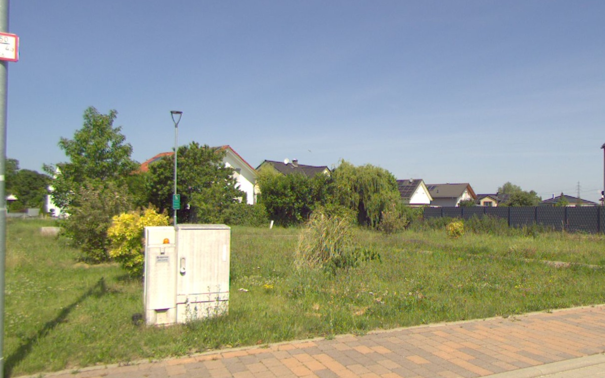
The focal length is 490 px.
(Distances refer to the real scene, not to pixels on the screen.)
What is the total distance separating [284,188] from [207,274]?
35187 millimetres

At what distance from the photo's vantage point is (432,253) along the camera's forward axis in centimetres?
1372

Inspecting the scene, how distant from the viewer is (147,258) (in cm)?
554

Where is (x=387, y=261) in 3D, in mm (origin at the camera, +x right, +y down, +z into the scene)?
(1995, 1635, 11200)

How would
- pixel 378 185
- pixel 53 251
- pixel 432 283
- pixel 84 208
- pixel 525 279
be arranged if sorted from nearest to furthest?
pixel 432 283
pixel 525 279
pixel 84 208
pixel 53 251
pixel 378 185

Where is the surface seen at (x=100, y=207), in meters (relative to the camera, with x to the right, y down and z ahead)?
(-4.41, 0.40, 11.32)

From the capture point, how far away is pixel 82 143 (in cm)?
1588

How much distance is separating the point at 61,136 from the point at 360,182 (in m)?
33.8

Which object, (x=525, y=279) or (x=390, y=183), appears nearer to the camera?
(x=525, y=279)

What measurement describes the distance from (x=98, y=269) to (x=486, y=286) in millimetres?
7231

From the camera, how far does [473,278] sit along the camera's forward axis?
28.5 ft

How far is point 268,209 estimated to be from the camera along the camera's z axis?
41472mm

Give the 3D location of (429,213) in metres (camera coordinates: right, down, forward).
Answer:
(12.09, 2.28, 45.44)

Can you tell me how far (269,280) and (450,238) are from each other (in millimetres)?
12388

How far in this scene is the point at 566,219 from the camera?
35.4m

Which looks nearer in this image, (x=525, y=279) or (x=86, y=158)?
(x=525, y=279)

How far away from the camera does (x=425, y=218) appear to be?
45.1 m

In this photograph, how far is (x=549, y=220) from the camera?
3574cm

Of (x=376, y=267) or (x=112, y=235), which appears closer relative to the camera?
(x=112, y=235)

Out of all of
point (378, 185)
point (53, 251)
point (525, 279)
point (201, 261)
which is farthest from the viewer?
point (378, 185)

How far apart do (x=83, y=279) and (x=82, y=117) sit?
882cm

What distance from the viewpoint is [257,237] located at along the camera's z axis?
62.6 ft

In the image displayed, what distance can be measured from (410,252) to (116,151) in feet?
31.6
